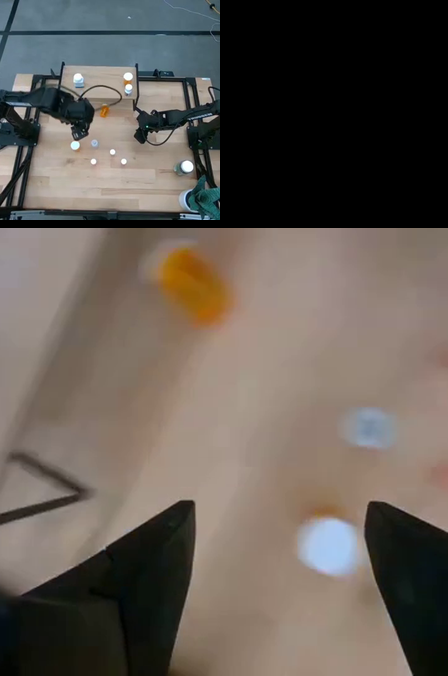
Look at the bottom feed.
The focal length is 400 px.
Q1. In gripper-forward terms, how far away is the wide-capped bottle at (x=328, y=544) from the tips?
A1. 17 cm

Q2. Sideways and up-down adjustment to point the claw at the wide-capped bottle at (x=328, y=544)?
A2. right: 6 cm, down: 11 cm

